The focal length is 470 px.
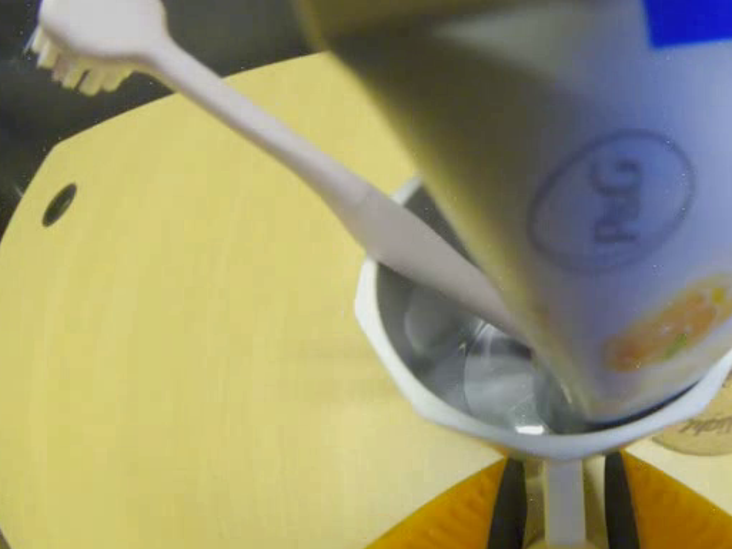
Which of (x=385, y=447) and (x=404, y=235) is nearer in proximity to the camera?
(x=404, y=235)

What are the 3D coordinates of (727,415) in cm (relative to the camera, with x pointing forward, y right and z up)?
(14.6, 15.2, -7.6)

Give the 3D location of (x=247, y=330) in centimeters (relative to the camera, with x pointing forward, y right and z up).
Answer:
(26.4, -7.2, -3.5)

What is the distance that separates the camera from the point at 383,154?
0.308 meters

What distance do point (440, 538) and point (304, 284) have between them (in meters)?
0.192

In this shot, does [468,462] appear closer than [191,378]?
Yes

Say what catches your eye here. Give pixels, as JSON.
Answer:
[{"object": "cup", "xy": [560, 361]}]

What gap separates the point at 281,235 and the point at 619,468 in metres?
0.242

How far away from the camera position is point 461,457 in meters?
0.187

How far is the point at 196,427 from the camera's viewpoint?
9.49 inches

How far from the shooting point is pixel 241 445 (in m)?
0.229

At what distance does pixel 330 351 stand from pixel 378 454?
0.065 m

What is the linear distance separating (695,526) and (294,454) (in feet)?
0.620

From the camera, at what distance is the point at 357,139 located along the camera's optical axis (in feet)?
1.071

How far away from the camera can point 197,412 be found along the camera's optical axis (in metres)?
0.246

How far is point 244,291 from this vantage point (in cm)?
27.9

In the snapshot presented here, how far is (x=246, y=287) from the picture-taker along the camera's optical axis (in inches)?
11.02

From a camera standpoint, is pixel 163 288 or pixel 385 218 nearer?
pixel 385 218
